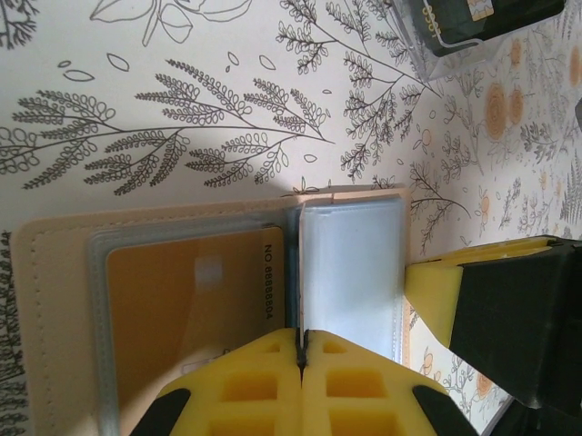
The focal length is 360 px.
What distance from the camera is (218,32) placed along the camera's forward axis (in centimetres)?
10.6

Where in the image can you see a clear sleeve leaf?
(350, 273)

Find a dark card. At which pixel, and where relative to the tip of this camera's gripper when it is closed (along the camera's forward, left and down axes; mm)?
(482, 22), offset (64, -83, -123)

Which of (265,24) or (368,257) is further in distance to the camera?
(368,257)

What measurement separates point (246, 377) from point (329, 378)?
0.054 ft

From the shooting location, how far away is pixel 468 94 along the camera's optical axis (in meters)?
0.22

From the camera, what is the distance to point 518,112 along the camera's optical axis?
27.8 centimetres

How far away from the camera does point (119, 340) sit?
9.2 centimetres

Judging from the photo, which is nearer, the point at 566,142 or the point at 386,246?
the point at 386,246

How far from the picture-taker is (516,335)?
0.421 feet

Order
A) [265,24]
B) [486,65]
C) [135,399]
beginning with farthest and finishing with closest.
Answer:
[486,65] > [265,24] > [135,399]

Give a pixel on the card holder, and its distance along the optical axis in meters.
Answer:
[55,301], 0.085 meters

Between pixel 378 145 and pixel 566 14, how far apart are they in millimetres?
320

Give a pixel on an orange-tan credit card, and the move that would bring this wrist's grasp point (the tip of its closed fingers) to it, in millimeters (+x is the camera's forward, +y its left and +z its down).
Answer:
(186, 318), offset (9, 33, -5)

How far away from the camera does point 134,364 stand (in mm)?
95

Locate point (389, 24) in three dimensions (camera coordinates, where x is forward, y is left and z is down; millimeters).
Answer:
(160, -43, -88)

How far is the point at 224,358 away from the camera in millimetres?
74

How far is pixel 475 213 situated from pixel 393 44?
0.13 metres

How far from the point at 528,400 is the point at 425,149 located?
0.12 metres

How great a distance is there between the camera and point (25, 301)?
81mm

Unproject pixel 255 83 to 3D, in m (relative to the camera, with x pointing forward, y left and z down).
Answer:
(0.116, 0.013, -0.045)
